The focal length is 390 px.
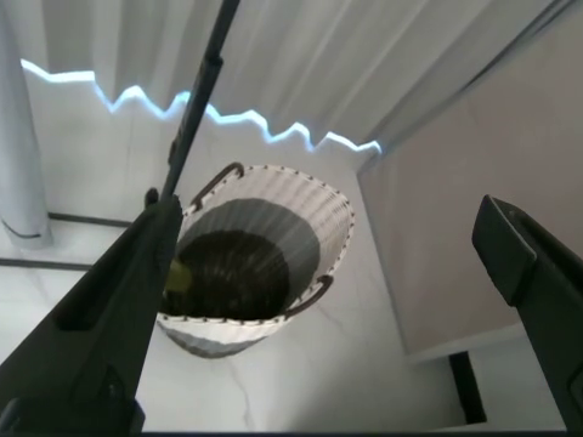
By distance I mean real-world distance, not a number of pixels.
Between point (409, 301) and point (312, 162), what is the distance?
665mm

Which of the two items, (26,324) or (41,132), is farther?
(41,132)

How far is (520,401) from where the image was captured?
118.7 cm

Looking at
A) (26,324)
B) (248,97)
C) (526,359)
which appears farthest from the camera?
(248,97)

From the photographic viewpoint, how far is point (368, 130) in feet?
5.472

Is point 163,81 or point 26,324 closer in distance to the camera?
point 26,324

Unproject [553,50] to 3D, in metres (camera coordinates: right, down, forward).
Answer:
(0.755, -0.486, 1.104)

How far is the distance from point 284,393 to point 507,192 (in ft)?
2.925

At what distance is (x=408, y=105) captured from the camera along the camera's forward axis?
5.083 feet

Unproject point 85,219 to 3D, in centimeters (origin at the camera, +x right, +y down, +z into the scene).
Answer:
(-58.1, 0.2, 111.5)

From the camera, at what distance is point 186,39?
1.181 m

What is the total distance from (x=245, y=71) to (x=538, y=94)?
90.9 cm

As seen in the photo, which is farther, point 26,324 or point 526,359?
point 526,359

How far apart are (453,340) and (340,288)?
0.403 meters

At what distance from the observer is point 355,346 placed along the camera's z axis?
130.8 cm

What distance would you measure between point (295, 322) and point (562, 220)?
32.10 inches

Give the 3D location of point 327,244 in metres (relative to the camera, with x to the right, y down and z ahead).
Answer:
(0.092, 0.067, 1.012)

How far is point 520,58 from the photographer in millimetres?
1183

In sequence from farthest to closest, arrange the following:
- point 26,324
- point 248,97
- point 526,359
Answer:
point 248,97 > point 526,359 > point 26,324

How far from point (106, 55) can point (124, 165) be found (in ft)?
1.113

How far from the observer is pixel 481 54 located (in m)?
1.352

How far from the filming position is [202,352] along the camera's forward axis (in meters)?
1.008

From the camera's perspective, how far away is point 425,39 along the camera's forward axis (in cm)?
125.9
